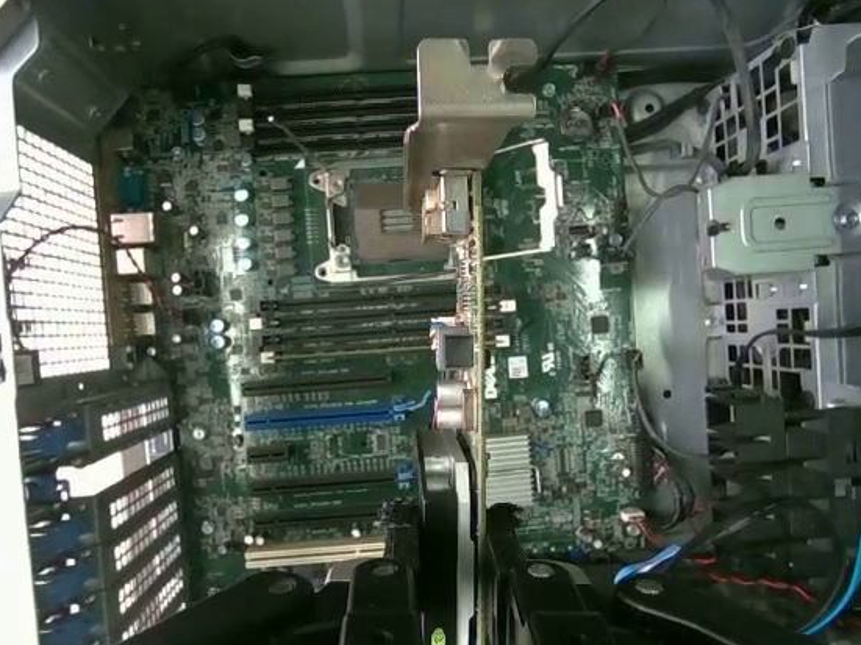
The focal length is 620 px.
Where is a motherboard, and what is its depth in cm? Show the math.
Pixel: (305, 299)
Endpoints: (153, 345), (629, 297)
Size in the image = sqrt((629 - 153)^2 + (345 - 297)^2) = 478 px
True size: about 29.3 cm
Distance = focal length * true size / size in the image = 620 * 29.3 / 478 = 38.0 cm
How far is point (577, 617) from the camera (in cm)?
8.9
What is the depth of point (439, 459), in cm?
14.3
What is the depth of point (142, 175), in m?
0.367
